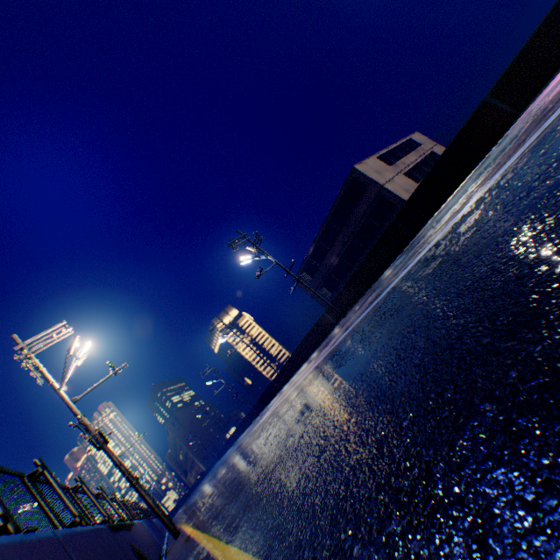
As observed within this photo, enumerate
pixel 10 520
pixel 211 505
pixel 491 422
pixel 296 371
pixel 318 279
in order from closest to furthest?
pixel 491 422 < pixel 10 520 < pixel 211 505 < pixel 296 371 < pixel 318 279

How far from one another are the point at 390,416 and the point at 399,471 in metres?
0.47

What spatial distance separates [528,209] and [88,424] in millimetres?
13311

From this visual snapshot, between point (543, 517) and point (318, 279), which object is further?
point (318, 279)

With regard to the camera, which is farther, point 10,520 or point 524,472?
point 10,520

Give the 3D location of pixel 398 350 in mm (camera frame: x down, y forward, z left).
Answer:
(610, 2409, -1018)

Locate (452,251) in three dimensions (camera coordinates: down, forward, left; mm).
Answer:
(-338, 3370, -2080)

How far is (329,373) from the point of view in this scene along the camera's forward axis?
5169 millimetres

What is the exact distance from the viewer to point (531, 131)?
15.8ft

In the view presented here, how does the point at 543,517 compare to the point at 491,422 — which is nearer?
the point at 543,517

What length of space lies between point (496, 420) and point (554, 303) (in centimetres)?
52

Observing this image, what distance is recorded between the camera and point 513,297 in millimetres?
1357

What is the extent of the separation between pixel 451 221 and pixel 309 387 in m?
4.63

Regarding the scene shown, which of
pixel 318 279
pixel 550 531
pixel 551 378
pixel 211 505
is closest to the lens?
pixel 550 531

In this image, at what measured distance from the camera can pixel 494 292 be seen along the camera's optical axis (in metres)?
1.58

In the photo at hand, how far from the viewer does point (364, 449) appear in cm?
161

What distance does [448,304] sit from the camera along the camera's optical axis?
2.13 metres

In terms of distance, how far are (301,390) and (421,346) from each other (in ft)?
21.6

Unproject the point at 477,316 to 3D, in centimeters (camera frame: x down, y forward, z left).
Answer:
(20, 156, -110)

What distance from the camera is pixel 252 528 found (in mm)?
2414

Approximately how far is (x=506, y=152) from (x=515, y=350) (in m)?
6.80

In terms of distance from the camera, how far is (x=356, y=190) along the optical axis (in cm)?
2547

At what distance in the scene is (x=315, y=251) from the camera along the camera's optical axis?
3180 centimetres
